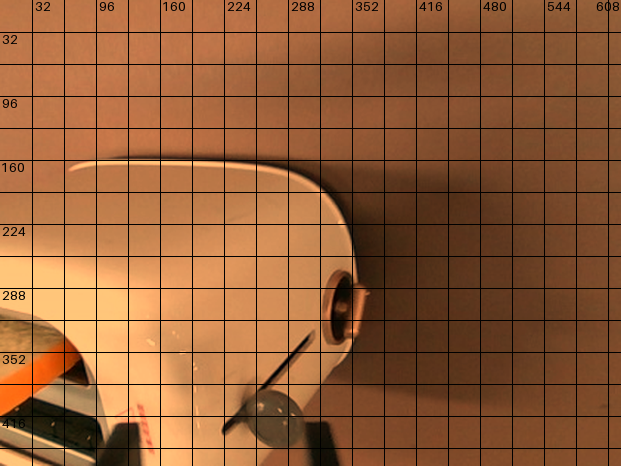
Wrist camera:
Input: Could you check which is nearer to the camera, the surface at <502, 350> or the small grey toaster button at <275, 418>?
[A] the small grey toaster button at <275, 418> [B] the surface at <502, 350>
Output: A
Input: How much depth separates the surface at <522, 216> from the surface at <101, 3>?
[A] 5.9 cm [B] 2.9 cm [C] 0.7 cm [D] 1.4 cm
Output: A
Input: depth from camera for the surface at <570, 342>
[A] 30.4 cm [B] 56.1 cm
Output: A
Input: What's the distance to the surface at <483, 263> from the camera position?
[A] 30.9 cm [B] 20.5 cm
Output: A
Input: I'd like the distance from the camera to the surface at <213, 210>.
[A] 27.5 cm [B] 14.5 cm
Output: A
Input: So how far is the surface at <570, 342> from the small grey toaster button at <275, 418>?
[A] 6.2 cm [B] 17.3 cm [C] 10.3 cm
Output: B
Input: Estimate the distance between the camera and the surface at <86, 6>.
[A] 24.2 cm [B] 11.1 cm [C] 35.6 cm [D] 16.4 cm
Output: C
